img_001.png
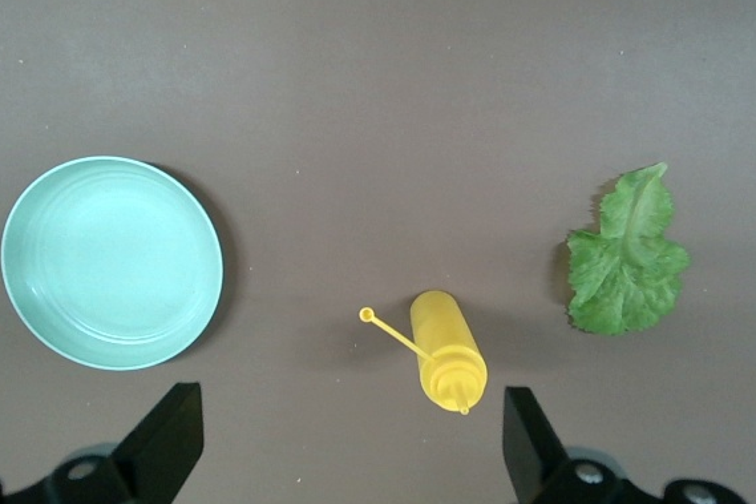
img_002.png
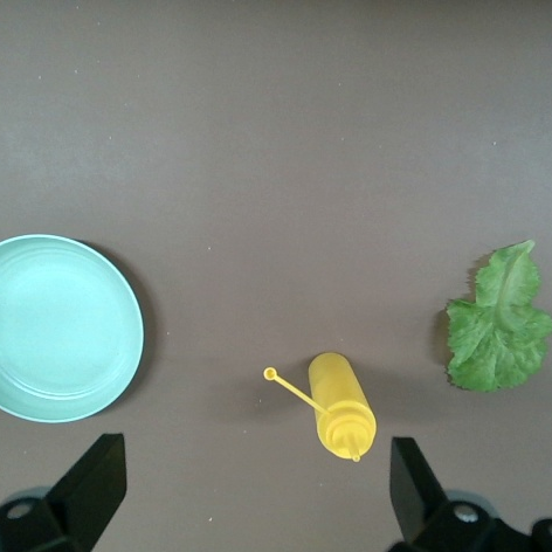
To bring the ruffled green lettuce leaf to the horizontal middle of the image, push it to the left.
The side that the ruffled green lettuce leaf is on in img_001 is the right.
